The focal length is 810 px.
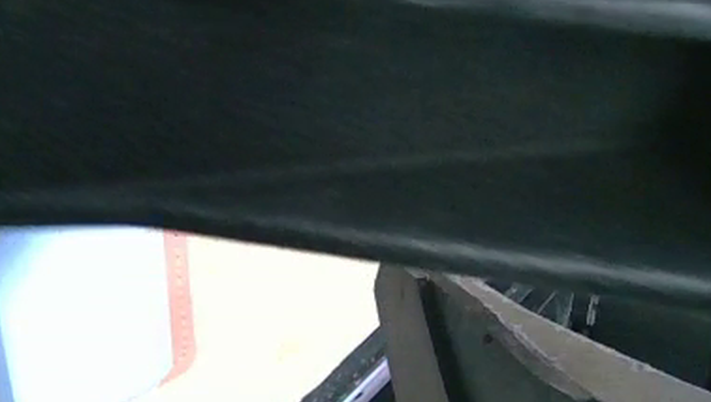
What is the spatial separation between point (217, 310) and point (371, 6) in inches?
6.83

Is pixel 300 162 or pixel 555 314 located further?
pixel 555 314

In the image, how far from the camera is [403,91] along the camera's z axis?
0.209 ft

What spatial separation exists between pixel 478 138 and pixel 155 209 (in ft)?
0.09

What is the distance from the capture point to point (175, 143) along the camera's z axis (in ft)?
0.21

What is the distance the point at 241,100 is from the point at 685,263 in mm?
36

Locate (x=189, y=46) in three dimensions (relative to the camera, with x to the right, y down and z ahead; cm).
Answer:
(-1.2, -1.1, 5.8)

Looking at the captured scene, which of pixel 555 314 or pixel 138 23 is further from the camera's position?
pixel 555 314

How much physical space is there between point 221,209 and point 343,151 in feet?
0.04

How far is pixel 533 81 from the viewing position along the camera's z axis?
0.07 metres

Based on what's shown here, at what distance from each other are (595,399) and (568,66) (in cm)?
3.7

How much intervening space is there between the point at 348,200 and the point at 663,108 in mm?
26

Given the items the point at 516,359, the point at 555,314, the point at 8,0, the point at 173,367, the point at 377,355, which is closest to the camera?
the point at 8,0

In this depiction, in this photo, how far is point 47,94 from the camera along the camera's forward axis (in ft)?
0.19

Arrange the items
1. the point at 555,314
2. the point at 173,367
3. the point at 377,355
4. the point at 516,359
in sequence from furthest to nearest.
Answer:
1. the point at 555,314
2. the point at 377,355
3. the point at 173,367
4. the point at 516,359

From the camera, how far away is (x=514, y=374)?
0.10 m

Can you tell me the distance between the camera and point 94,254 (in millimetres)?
171

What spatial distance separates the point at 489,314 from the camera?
111 mm

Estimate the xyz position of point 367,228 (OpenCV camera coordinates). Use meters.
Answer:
(0.001, 0.002, 0.065)

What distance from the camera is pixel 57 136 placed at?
6.0cm

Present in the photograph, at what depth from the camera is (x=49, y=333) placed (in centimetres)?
16.2

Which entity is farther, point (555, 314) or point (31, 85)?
point (555, 314)

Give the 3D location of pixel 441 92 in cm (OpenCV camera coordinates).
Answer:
(0.6, -0.8, 6.4)
